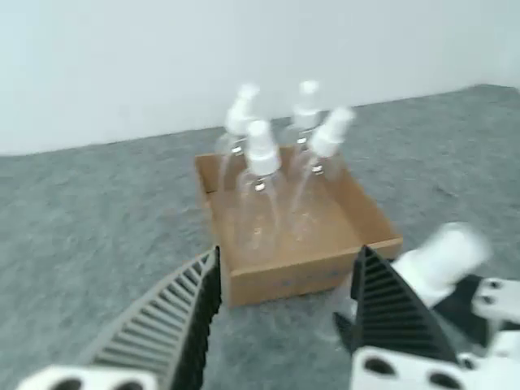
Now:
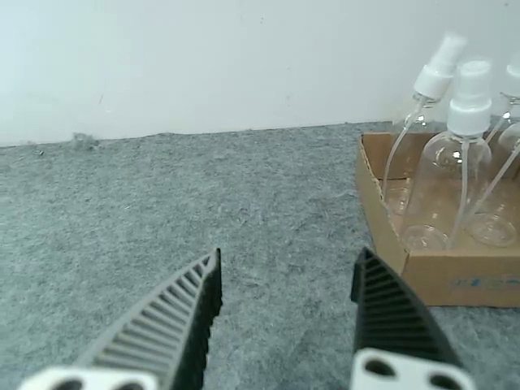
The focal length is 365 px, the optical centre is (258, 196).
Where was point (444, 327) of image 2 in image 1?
[269, 318]
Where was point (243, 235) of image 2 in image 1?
[95, 266]
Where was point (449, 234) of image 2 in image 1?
[272, 236]
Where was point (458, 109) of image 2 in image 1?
[253, 157]
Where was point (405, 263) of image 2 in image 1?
[230, 280]
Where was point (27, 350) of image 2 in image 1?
out of view
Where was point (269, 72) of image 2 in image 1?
[103, 89]
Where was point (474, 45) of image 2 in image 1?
[287, 59]
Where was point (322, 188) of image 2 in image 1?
[169, 204]
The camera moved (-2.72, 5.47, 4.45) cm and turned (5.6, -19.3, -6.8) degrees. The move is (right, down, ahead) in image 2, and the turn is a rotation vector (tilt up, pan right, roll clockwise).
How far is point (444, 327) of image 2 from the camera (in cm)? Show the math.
Same point in image 1: (269, 318)
Lens distortion: small
Without the rotation = (269, 318) rotated by (-5.6, 19.3, 6.8) degrees = (382, 377)
Parallax in x = 382 - 444 = -62 px
Pixels from centre = 382 - 258 = 124 px
Depth = (focal length · move right - pixels from centre · move ahead) / parallax = (365 · (-2.72) - 124 · 4.45) / (-62) = (-992.8 - 551.8) / (-62) = -1544.6 / (-62) = 24.9 cm
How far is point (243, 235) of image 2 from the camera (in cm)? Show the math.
Same point in image 1: (95, 266)
Lens distortion: small
Without the rotation = (95, 266) rotated by (-5.6, 19.3, 6.8) degrees = (217, 284)
Parallax in y = 284 - 235 = 49 px
Pixels from centre = 284 - 196 = 88 px
Depth = (focal length · move down - pixels from centre · move ahead) / parallax = (365 · 5.47 - 88 · 4.45) / 49 = (1996.55 - 391.6) / 49 = 1604.95 / 49 = 32.8 cm
